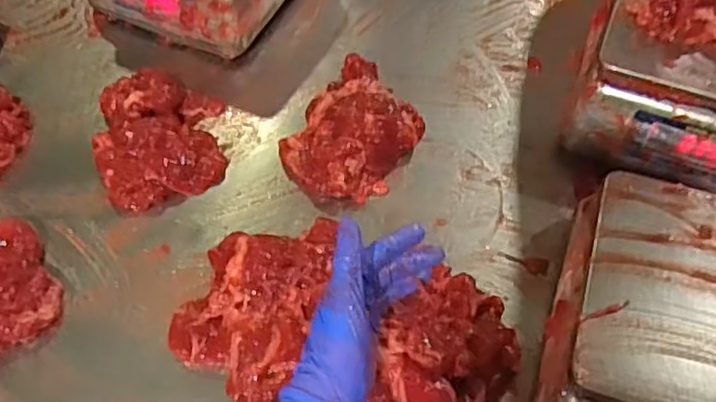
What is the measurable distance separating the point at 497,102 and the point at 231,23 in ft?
1.02

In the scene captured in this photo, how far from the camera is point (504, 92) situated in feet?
2.33

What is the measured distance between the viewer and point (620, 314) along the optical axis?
1.457 feet

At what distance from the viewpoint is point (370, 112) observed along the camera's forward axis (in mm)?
652

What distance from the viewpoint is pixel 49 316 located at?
56.5 centimetres

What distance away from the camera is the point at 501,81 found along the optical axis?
28.26 inches

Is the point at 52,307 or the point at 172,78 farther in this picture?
the point at 172,78

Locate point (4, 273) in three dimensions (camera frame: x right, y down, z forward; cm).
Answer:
(-32.7, 6.7, 58.5)

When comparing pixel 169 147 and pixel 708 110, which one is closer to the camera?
pixel 708 110

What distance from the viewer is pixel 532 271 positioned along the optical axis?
1.932 ft

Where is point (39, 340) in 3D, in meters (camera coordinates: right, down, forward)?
(-0.285, 0.125, 0.566)

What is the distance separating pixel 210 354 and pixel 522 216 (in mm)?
323

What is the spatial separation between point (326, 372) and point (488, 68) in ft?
1.46

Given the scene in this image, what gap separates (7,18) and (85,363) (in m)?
0.49

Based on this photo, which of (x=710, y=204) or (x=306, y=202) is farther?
(x=306, y=202)

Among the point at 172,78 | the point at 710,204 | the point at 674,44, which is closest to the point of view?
the point at 710,204

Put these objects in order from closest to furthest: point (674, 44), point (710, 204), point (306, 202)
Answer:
1. point (710, 204)
2. point (674, 44)
3. point (306, 202)

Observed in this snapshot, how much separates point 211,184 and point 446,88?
0.932 feet

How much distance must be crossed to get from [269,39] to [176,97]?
0.484 ft

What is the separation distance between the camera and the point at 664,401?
42.3 centimetres

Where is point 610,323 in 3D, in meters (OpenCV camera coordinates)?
(0.176, 0.085, 0.441)

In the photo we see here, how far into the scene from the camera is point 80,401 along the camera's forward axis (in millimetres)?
535

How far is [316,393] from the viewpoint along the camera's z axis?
0.42m
